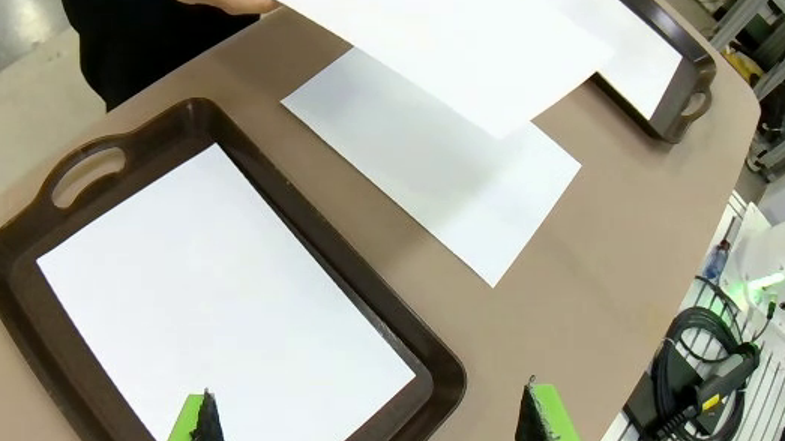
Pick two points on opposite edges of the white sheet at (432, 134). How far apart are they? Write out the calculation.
True size ≈ 29.2 cm
Opposite edges: (344, 57), (538, 227)
Size in pixels = √((538 - 344)² + (227 - 57)²) = 258 px
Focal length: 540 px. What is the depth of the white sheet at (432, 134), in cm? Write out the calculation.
Distance from the camera = focal length × true size / size in pixels = 540 × 29.2 / 258 = 61.1 cm
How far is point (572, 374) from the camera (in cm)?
51.3
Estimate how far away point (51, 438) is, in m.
0.396
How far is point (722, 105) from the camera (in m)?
0.742
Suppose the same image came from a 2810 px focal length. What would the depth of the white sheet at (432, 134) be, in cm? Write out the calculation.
Distance from the camera = focal length × true size / size in pixels = 2810 × 29.2 / 258 = 318.0 cm
